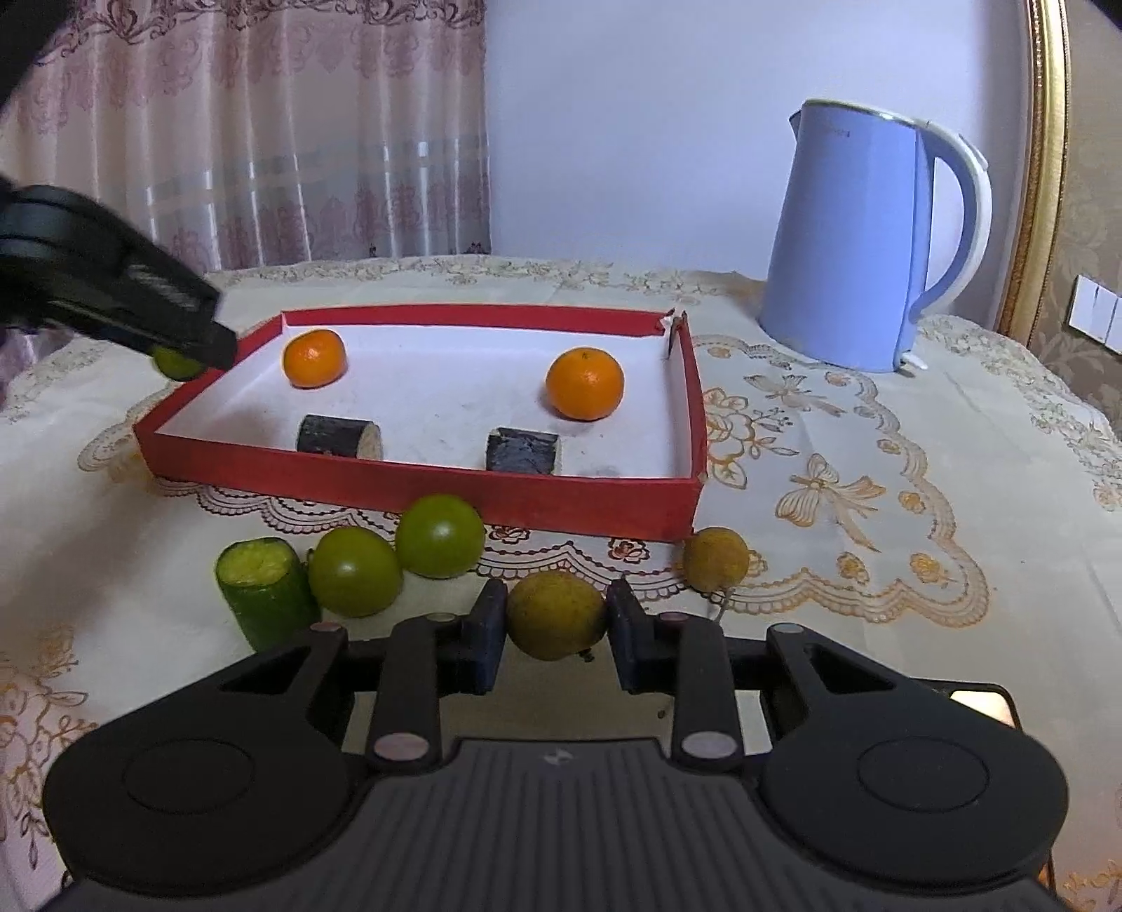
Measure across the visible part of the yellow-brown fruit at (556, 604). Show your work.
Actual size ≈ 2.3 cm
Edges: (556, 570), (556, 661)
Size in pixels = 661 − 570 = 91 px
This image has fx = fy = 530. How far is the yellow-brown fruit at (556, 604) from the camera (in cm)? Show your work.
Distance = focal length × actual size / size in pixels = 530 × 2.3 / 91 = 13.4 cm
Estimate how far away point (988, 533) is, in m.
0.22
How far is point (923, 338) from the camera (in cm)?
48.1
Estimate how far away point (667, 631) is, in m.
0.10
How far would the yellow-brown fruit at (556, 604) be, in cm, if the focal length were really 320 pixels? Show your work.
Distance = focal length × actual size / size in pixels = 320 × 2.3 / 91 = 8.1 cm
